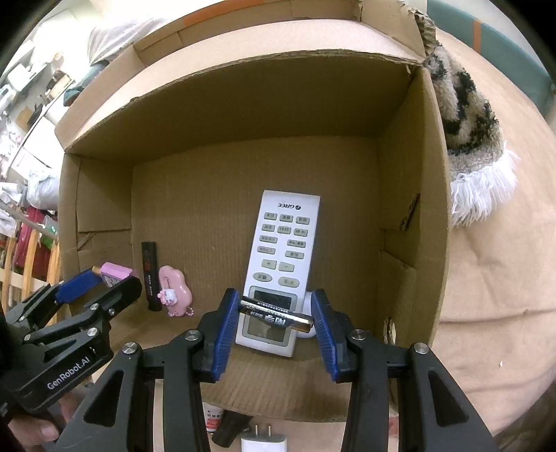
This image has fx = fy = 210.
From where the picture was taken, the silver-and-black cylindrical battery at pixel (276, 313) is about 11.5 centimeters away.
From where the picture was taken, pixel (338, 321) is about 8.3 centimeters away.
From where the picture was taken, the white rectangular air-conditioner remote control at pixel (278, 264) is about 14.6 centimeters away.
